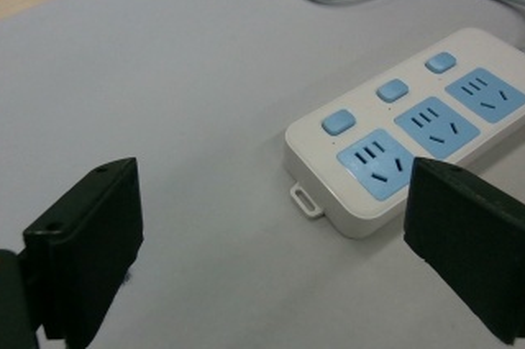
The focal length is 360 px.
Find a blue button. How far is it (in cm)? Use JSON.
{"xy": [338, 122], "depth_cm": 20.4}
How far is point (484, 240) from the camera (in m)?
0.073
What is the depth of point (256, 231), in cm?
19.9
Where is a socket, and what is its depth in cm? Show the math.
Position in the image: (438, 128)
Edge pixels: (414, 107), (460, 147)
Size in the image = sqrt((460 - 414)^2 + (147 - 107)^2) = 61 px
Physical size ≈ 3.3 cm
Distance from the camera = focal length * physical size / size in the image = 360 * 3.3 / 61 = 19.5 cm
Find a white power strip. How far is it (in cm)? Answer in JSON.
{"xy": [447, 102], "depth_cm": 20.8}
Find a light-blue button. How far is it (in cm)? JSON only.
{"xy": [442, 61], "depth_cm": 22.4}
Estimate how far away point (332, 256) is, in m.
0.189
